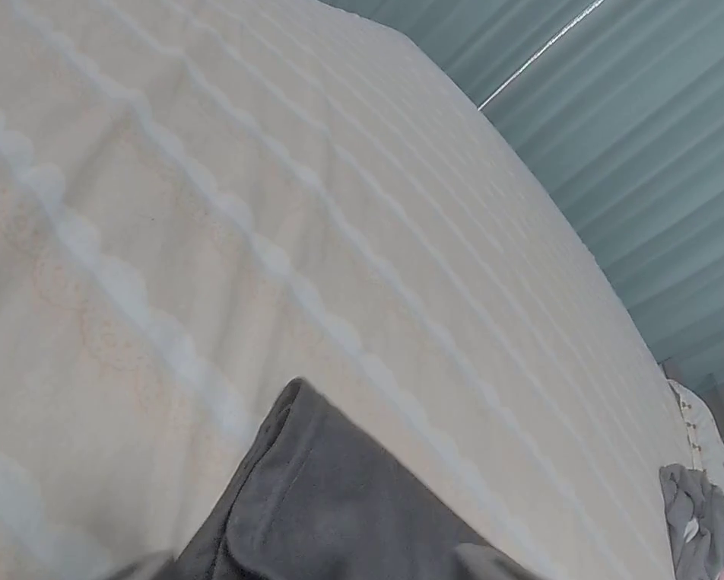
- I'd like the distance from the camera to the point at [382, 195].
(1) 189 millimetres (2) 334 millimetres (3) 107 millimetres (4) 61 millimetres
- 2
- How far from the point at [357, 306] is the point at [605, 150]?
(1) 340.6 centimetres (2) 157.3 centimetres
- 2
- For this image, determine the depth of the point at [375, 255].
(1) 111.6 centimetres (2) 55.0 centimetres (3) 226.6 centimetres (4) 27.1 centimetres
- 4
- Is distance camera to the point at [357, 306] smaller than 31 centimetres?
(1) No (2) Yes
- 2
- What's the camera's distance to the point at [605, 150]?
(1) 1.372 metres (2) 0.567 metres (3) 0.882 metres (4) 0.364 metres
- 1
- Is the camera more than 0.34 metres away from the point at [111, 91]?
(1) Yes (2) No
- 2
